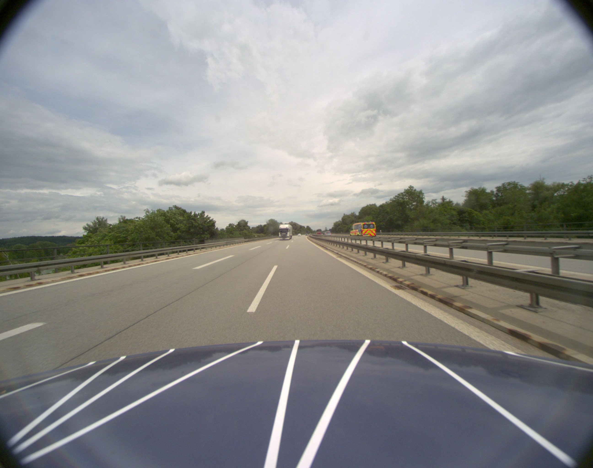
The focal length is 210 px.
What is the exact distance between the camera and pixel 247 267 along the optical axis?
1055cm

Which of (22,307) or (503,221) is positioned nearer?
(22,307)

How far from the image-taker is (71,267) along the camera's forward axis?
332 inches

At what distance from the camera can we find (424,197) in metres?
68.0

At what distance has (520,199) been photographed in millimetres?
55458

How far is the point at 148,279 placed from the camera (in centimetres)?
821

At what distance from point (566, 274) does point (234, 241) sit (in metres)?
30.3

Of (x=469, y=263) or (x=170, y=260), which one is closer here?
(x=469, y=263)

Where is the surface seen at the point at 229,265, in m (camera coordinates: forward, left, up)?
(11.40, 3.74, -1.62)

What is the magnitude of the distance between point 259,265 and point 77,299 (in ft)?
22.3

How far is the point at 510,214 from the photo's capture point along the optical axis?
5599 cm

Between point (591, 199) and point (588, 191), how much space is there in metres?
2.03

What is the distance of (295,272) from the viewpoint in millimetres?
8880

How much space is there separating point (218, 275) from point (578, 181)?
69.0 metres

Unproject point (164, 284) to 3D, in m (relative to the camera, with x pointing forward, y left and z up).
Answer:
(7.31, 4.68, -1.68)

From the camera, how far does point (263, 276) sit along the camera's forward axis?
27.2 ft

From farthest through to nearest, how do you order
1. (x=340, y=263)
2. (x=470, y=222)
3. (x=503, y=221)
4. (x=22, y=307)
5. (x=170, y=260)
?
(x=470, y=222)
(x=503, y=221)
(x=170, y=260)
(x=340, y=263)
(x=22, y=307)

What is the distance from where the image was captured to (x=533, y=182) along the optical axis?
70503 millimetres

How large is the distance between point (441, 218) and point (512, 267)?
4918 cm

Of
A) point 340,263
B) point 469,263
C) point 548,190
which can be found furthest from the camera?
point 548,190

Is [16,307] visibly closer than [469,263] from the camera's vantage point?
Yes

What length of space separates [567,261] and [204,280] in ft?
31.0

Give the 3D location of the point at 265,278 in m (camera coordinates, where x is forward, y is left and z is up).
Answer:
(7.86, 1.22, -1.59)
